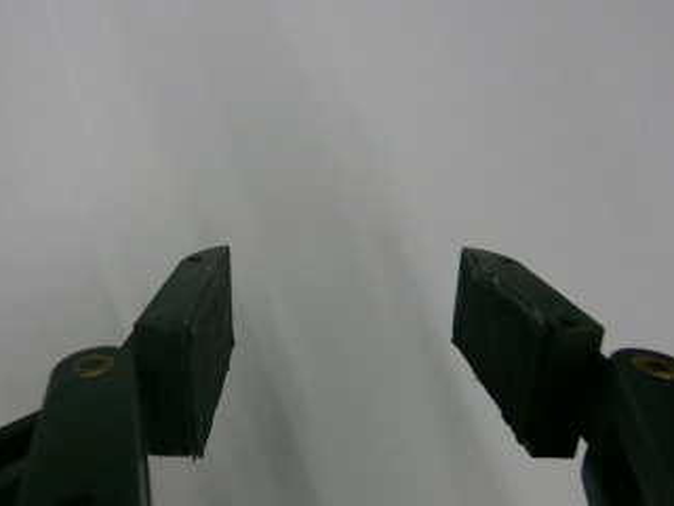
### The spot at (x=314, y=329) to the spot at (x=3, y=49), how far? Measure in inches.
Roughly 5.4 inches.

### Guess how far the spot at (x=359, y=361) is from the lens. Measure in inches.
Roughly 6.6 inches.

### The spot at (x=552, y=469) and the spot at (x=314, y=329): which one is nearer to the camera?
The spot at (x=314, y=329).

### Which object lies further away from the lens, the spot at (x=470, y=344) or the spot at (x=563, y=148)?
The spot at (x=563, y=148).

